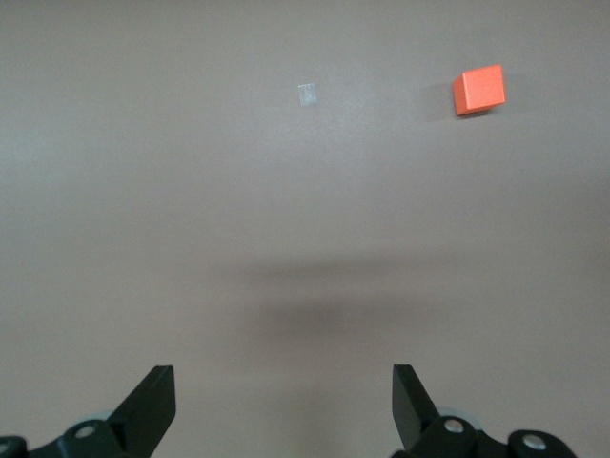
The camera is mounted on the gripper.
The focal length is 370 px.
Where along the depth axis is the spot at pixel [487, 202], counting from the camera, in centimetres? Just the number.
54.3
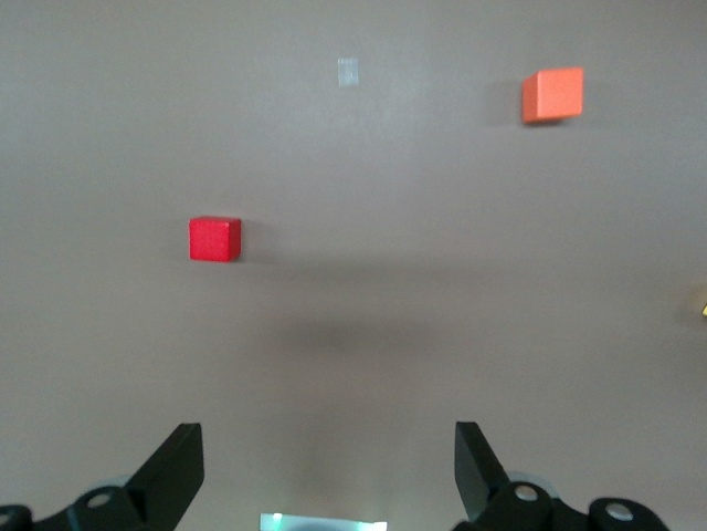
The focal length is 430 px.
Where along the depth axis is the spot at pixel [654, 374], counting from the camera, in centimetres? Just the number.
58.4
